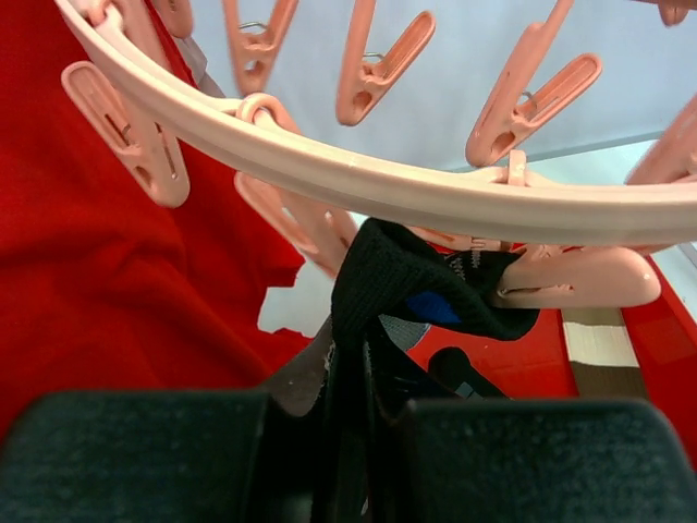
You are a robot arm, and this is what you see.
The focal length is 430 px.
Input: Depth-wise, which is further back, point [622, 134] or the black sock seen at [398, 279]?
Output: Probably point [622, 134].
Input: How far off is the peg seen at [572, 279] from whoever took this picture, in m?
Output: The camera is 0.101 m from the peg seen at [572, 279].
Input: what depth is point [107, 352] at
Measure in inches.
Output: The camera is 7.7 in from point [107, 352].
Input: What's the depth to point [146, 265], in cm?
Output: Depth: 22.4 cm.
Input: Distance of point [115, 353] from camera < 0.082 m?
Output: No
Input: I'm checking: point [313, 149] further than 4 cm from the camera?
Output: Yes
